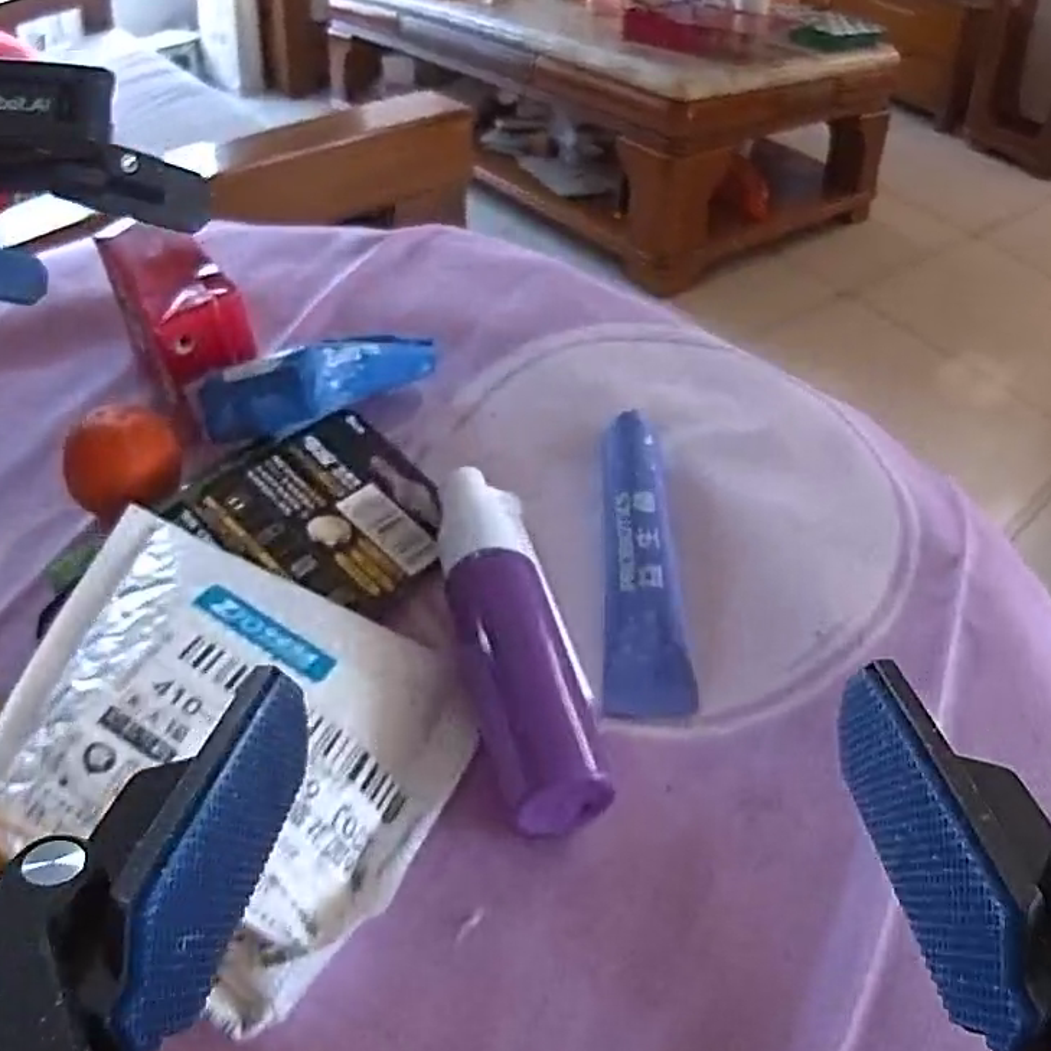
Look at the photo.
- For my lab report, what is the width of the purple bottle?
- 1.0 in.
